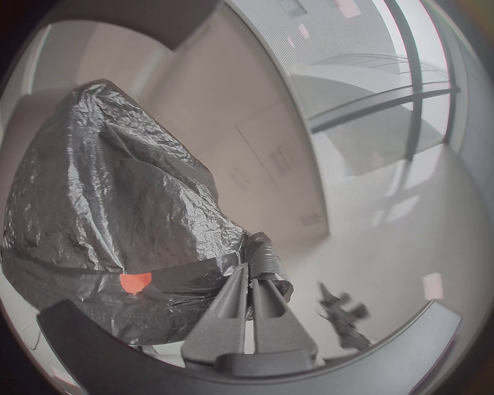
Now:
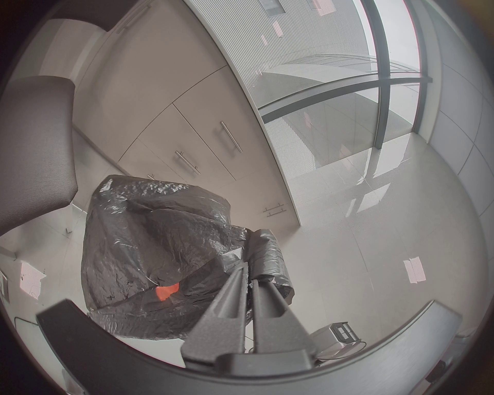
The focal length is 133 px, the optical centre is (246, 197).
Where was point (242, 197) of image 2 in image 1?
[284, 207]
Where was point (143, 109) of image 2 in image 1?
[203, 128]
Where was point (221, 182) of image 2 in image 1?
[268, 194]
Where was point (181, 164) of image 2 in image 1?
[234, 178]
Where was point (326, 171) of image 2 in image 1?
[359, 180]
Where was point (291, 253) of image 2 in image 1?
[321, 260]
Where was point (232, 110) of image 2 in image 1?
[289, 135]
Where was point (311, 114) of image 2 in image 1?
[348, 126]
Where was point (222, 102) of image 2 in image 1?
[281, 128]
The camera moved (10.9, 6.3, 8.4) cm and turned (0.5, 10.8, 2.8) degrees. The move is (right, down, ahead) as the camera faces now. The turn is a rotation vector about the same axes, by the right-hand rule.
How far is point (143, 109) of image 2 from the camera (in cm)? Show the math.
Same point in image 1: (203, 128)
Lens distortion: too large to triangulate
Depth ≈ 34.7 cm
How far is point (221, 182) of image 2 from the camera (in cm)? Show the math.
Same point in image 1: (268, 194)
Lens distortion: small
Without the rotation = (268, 194) rotated by (-0.5, -10.8, -2.8) degrees = (243, 195)
Disparity in x = 243 − 221 = 22 px
Pixels from centre = 243 − 246 = -3 px
Depth = (focal length × move right − pixels from centre × move ahead) ÷ disparity = (133 × 10.9 − (-3) × 8.4) ÷ 22 = (1449.7 − (-25.2)) ÷ 22 = 1474.9 ÷ 22 = 67.0 cm
